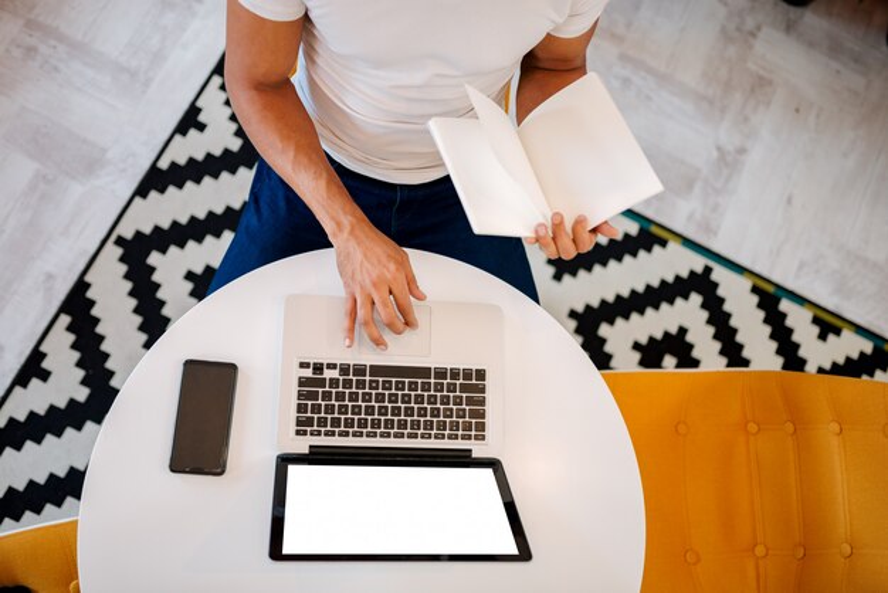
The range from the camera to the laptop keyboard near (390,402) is 176.2 cm.
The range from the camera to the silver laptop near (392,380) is 176.7 cm.
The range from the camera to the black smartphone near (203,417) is 172.2 cm.
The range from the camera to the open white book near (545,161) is 173.4 cm.
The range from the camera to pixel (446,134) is 164.5 cm.
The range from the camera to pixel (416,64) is 171.5 cm.
